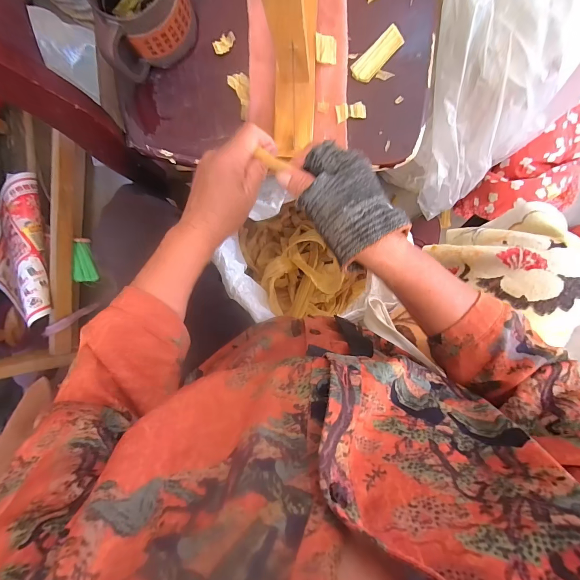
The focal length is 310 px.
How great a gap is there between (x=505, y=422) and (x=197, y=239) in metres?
0.298

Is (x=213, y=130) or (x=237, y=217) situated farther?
(x=213, y=130)

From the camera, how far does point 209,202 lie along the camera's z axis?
0.306 meters

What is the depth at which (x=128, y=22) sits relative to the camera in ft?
1.099

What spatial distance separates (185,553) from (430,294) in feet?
0.765

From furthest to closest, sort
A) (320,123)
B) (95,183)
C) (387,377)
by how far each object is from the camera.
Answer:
(95,183)
(320,123)
(387,377)

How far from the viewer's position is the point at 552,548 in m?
0.146

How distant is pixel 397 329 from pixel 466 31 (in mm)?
373

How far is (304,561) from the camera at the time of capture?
0.446 feet

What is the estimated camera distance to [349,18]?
0.377 metres

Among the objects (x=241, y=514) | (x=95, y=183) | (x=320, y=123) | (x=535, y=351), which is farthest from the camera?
(x=95, y=183)

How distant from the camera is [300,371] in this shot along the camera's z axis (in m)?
0.224

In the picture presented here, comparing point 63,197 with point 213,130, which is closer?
point 213,130

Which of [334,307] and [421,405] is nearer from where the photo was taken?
[421,405]

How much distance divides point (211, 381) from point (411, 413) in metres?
0.148

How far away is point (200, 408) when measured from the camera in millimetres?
217

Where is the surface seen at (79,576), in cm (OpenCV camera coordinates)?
(-8.8, 12.0, 13.1)

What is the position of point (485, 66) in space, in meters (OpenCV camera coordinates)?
(0.251, -0.286, 0.404)

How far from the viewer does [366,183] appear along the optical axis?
0.812 feet

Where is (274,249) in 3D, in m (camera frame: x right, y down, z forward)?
(-0.031, -0.082, 0.645)

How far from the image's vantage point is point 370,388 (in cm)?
21.2

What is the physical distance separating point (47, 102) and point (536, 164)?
0.814 m

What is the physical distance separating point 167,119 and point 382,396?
0.413m
